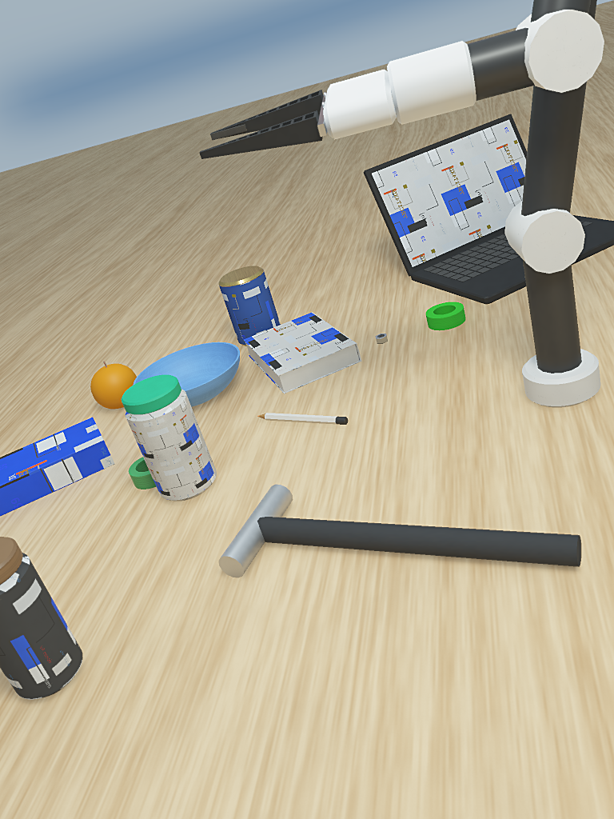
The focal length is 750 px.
How far is the laptop at (464, 211) away from the spot at (494, 547)? Reply in plain English.
=> The vector from the laptop at (464, 211) to the spot at (494, 547) has a length of 32.3 inches.
What's the distance from my viewpoint to the pencil at (305, 418)? Reply in plain English.
=> The distance between the lens and the pencil at (305, 418) is 36.3 inches.
hey which is further back, the jar at (169, 437) or the laptop at (464, 211)
Reply in plain English.
=> Of the pair the jar at (169, 437) and the laptop at (464, 211), the one farther out is the laptop.
How far from the camera would you say the book at (301, 352) is? Reply in plain English.
=> Looking through the camera, the book at (301, 352) is about 41.3 inches away.
Let me check the distance from the pencil at (305, 418) to the book at (301, 352). Reply in plain English.
=> The book at (301, 352) lies at a distance from the pencil at (305, 418) of about 6.1 inches.
